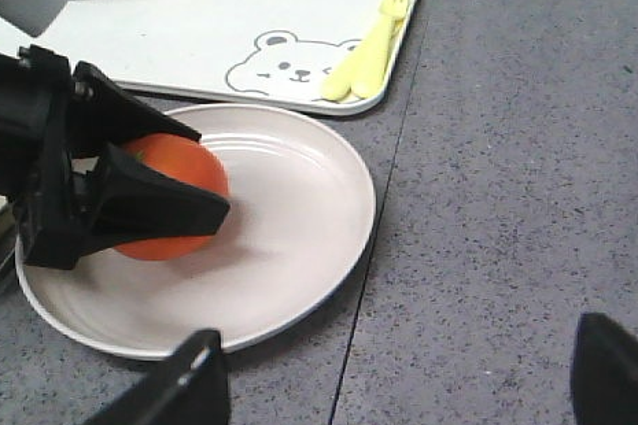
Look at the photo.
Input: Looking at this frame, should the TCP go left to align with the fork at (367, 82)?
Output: Yes
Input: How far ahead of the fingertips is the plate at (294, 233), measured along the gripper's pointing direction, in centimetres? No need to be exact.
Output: 27 cm.
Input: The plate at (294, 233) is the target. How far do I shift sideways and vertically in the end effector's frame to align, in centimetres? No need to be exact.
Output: It's 7 cm left and 10 cm down.
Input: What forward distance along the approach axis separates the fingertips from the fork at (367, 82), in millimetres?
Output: Approximately 404 mm.
